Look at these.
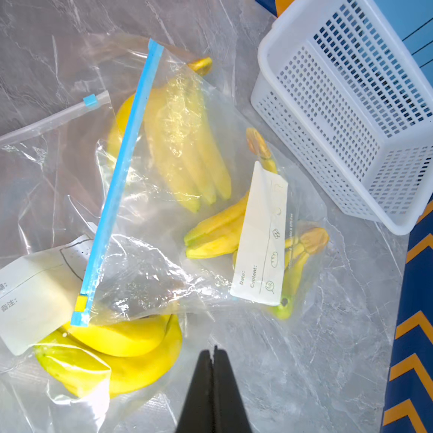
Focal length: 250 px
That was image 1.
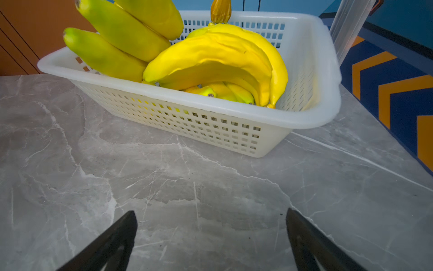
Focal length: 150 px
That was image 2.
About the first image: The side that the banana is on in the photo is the left.
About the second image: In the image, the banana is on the left.
